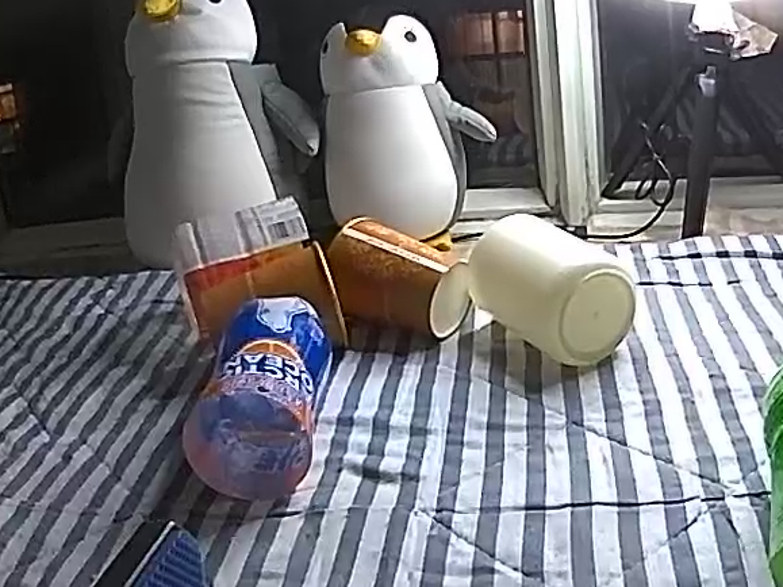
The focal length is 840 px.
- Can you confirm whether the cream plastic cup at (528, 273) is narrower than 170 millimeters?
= yes
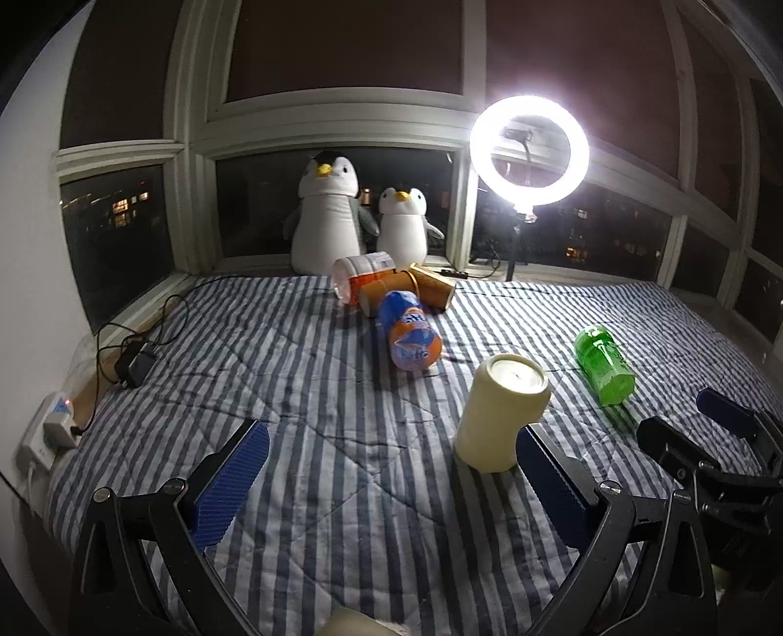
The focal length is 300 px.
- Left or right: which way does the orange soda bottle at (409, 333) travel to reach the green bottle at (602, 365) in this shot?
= right
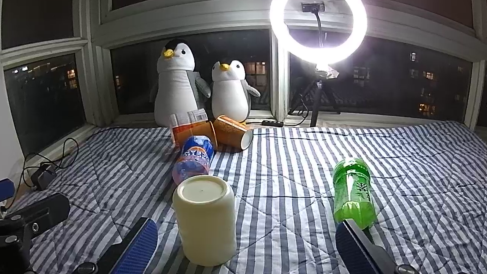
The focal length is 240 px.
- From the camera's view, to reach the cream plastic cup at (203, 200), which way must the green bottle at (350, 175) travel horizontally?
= left
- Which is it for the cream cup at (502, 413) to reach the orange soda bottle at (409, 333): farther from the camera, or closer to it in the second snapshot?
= farther
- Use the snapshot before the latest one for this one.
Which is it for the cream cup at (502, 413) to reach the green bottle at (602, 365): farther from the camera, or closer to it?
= farther
